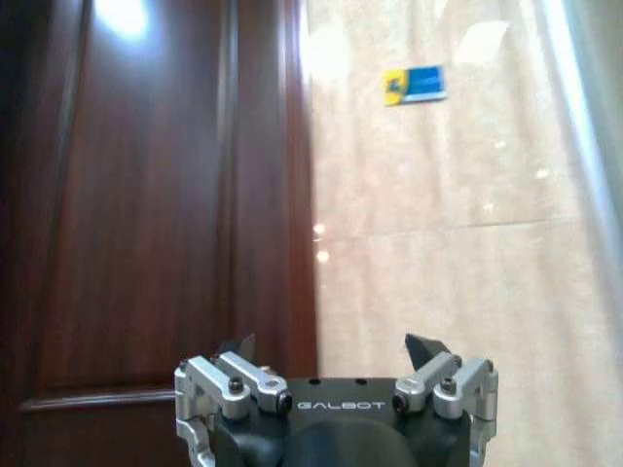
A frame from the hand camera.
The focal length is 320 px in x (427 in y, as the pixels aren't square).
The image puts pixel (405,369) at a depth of 51.6 cm.
